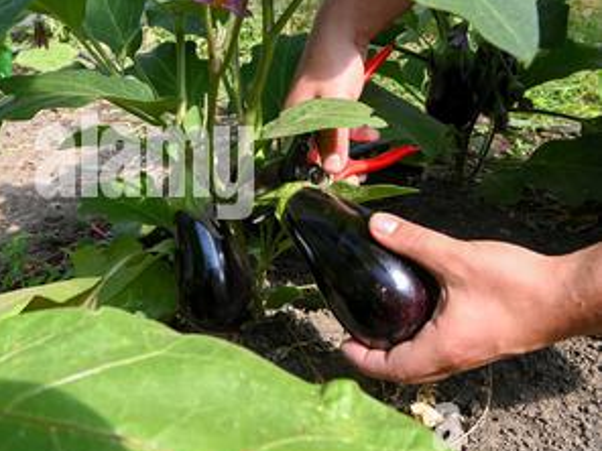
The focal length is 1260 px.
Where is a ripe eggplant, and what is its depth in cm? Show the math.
Pixel: (360, 271)
Opposite edges: (295, 196), (415, 334)
Apparent size = √((415 - 295)² + (334 - 196)²) = 183 px
Actual size ≈ 12.8 cm
Distance = focal length × actual size / apparent size = 1260 × 12.8 / 183 = 88.1 cm
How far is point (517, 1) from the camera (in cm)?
65.8
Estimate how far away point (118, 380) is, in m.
0.602
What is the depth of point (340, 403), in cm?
61.0
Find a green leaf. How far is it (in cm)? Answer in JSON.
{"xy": [110, 427], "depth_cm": 58.3}
